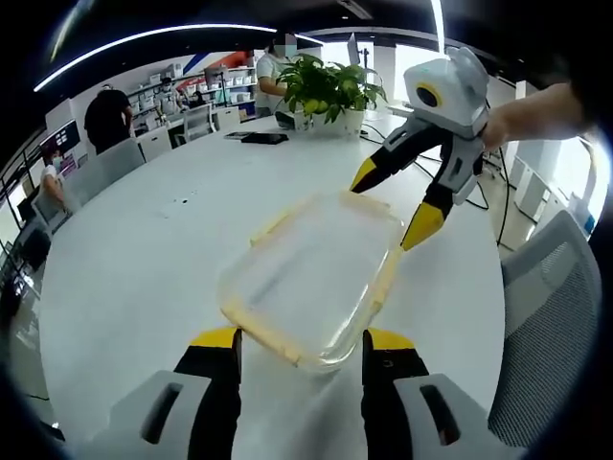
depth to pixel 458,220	30.7 centimetres
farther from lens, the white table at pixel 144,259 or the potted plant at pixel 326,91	the potted plant
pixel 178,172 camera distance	49.3 centimetres
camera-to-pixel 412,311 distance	18.7 centimetres
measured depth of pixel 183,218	31.7 centimetres
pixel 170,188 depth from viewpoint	42.1 centimetres
